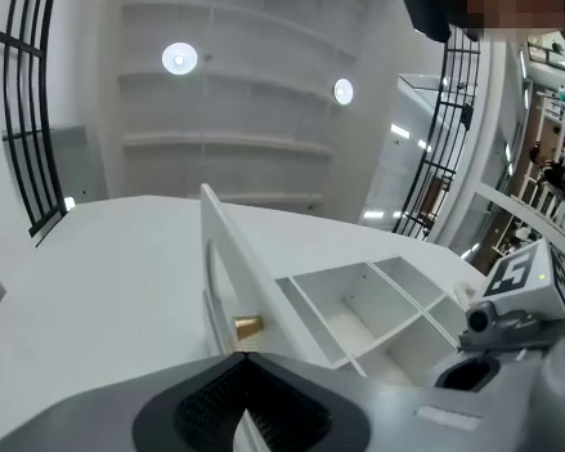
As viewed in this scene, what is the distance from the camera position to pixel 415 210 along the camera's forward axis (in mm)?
4317

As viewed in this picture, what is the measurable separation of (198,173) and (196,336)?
13.723ft

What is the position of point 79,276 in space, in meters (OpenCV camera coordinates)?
(-0.994, 0.208, 0.617)

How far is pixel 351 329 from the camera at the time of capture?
0.759 meters

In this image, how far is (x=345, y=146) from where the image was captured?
5.224 meters

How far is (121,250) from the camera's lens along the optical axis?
87.6cm

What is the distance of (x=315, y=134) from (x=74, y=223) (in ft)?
17.158

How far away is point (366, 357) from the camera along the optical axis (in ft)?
1.540

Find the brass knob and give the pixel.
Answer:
(247, 323)

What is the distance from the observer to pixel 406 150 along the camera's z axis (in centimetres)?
569.9

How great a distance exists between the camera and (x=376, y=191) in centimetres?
575.0

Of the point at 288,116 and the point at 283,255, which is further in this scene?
the point at 288,116

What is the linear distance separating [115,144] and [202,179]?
196.3 centimetres

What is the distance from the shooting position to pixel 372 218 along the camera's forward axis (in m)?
6.185

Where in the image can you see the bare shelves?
[371,301]

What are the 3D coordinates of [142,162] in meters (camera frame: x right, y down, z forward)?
(-2.823, -1.442, 3.385)

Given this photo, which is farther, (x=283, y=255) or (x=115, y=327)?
(x=283, y=255)

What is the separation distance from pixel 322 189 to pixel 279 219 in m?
4.480

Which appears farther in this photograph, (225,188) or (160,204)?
(225,188)
